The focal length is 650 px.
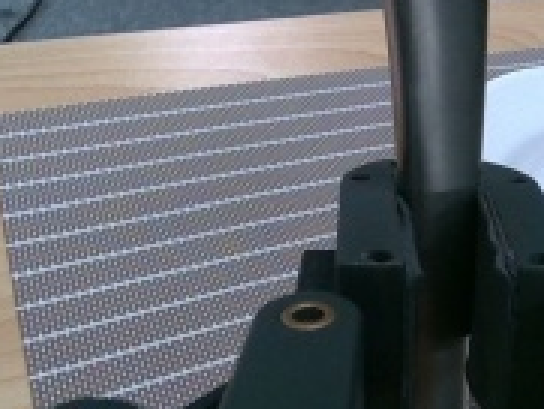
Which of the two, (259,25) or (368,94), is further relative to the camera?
(259,25)

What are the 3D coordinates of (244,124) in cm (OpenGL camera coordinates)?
(-1.0, 3.4, -28.7)

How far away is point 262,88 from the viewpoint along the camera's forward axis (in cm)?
30.2

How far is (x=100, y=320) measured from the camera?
227mm

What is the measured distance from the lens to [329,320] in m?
0.074

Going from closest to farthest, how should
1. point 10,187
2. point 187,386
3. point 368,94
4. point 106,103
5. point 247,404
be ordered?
point 247,404 < point 187,386 < point 10,187 < point 106,103 < point 368,94

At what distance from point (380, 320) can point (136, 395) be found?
150 millimetres

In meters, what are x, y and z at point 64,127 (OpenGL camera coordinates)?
(-0.079, 0.030, -0.277)

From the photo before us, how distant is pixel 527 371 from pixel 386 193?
0.033 metres

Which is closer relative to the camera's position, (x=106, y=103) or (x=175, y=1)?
(x=106, y=103)

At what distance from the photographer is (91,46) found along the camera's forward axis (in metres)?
0.308

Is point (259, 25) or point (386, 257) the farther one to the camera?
point (259, 25)

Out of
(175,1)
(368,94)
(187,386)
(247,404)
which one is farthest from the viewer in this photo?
(175,1)

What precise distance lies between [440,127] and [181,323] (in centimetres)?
15.8

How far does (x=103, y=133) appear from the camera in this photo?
276 millimetres

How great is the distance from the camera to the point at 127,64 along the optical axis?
0.996ft

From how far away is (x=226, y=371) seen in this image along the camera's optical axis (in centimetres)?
21.8

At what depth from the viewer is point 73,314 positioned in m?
0.227

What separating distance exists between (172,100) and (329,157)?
7.1 cm

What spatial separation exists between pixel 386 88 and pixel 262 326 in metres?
0.253

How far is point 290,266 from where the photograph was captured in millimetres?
245

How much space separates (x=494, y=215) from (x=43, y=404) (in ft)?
0.546

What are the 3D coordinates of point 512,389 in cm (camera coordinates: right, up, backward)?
(3.1, -2.4, -7.9)
